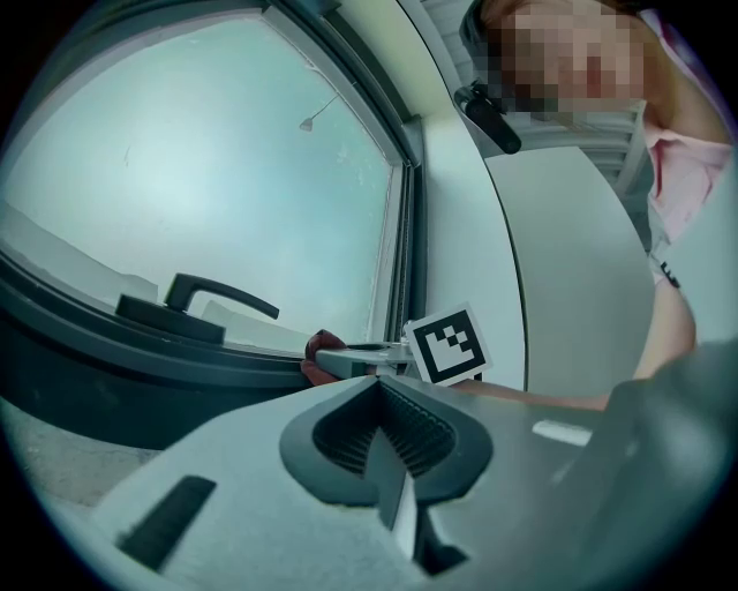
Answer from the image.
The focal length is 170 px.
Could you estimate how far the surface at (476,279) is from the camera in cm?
about 43.0 centimeters

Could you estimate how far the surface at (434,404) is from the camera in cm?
about 7.1 centimeters

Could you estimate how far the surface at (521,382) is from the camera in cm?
about 29.3 centimeters

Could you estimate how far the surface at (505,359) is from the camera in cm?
about 33.1 centimeters

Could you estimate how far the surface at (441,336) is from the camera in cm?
about 14.6 centimeters

